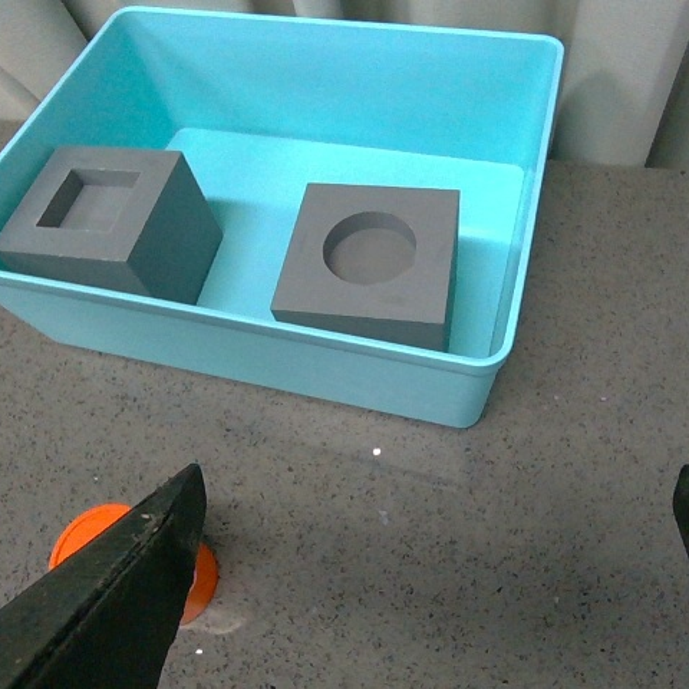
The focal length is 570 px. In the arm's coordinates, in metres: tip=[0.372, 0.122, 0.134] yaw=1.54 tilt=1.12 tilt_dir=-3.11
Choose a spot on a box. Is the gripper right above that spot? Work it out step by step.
Box: pixel (273, 104)
Spot straight below the gripper: (444, 642)
Error right in the picture ≈ -0.114 m
Error up in the picture ≈ 0.372 m
Picture right, in the arm's axes = (cos(yaw), sin(yaw)) = (cos(1.54), sin(1.54)) = (0.031, 1.000)
Picture up, in the arm's axes = (-sin(yaw), cos(yaw)) = (-1.000, 0.031)
Move = error right × picture right + error up × picture up = -0.114 × (0.031, 1.000) + 0.372 × (-1.000, 0.031) = (-0.376, -0.102) m
Goal = tip + move = (0.372, 0.122) + (-0.376, -0.102) = (-0.004, 0.020) m
Distance to move = √((-0.376)² + (-0.102)²) = 0.390 m
Lined up (within 0.02 m)? 0.390 ≥ 0.02, so no
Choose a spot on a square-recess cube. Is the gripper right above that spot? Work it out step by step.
Square-recess cube: pixel (114, 218)
Spot straight below the gripper: (444, 642)
Error right in the picture ≈ -0.192 m
Error up in the picture ≈ 0.225 m
Picture right, in the arm's axes = (cos(yaw), sin(yaw)) = (cos(1.54), sin(1.54)) = (0.031, 1.000)
Picture up, in the arm's axes = (-sin(yaw), cos(yaw)) = (-1.000, 0.031)
Move = error right × picture right + error up × picture up = -0.192 × (0.031, 1.000) + 0.225 × (-1.000, 0.031) = (-0.231, -0.185) m
Goal = tip + move = (0.372, 0.122) + (-0.231, -0.185) = (0.141, -0.063) m
Distance to move = √((-0.231)² + (-0.185)²) = 0.296 m
Lined up (within 0.02 m)? 0.296 ≥ 0.02, so no
